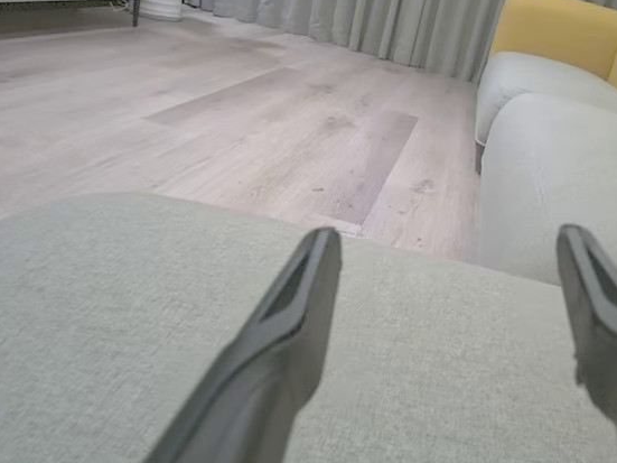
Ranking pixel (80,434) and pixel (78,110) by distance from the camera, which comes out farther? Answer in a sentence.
Between pixel (80,434) and pixel (78,110), the object deeper in the scene is pixel (78,110).
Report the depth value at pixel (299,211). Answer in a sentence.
Relative to the camera, pixel (299,211) sits at a depth of 132.6 centimeters.
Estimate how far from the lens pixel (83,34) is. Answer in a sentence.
Pixel (83,34) lies at roughly 252.5 centimeters from the camera.
